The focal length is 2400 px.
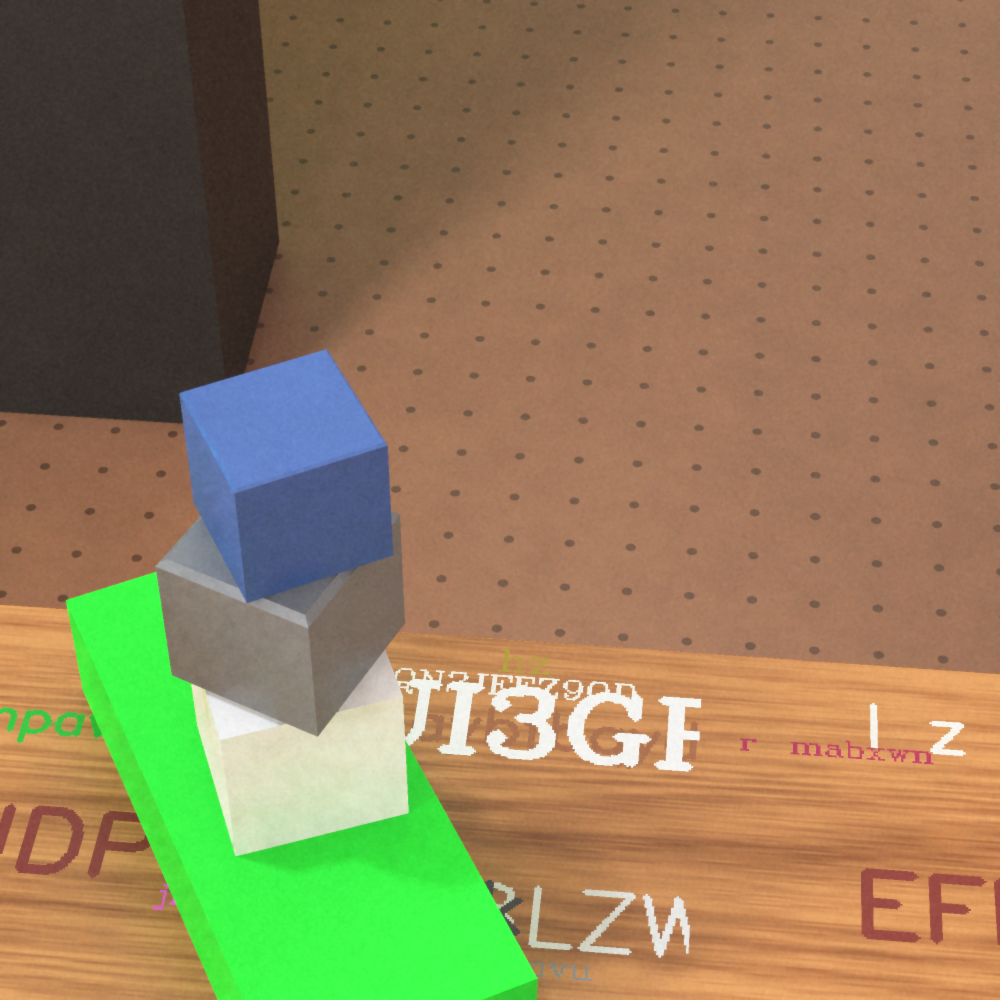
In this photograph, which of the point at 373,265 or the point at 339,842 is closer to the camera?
the point at 339,842

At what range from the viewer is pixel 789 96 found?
90.80 inches

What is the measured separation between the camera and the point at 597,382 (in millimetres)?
2010

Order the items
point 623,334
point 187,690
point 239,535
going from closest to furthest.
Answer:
1. point 239,535
2. point 187,690
3. point 623,334

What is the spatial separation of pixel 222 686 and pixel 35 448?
1.564m

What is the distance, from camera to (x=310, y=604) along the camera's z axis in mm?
405

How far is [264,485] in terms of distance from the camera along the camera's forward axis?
38.9 cm

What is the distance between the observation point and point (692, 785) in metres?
0.495

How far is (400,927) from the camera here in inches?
17.17

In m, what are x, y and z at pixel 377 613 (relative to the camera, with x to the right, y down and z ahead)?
(-0.022, 0.020, 0.429)

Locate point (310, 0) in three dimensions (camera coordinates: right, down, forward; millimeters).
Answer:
(-192, -506, 2431)

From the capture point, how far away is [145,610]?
19.41 inches

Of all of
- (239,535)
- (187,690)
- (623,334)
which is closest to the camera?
(239,535)

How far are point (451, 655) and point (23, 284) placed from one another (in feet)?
4.668

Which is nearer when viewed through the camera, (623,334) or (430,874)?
(430,874)

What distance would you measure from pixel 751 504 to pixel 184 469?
456mm

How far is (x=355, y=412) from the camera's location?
1.312 feet

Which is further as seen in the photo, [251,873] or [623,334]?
[623,334]

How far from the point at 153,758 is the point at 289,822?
3.5cm

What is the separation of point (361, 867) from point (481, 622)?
1.368 metres

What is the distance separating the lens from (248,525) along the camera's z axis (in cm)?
39.3

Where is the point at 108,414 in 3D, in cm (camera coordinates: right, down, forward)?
(-32.2, -7.0, 197.1)

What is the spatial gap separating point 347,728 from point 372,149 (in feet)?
6.084
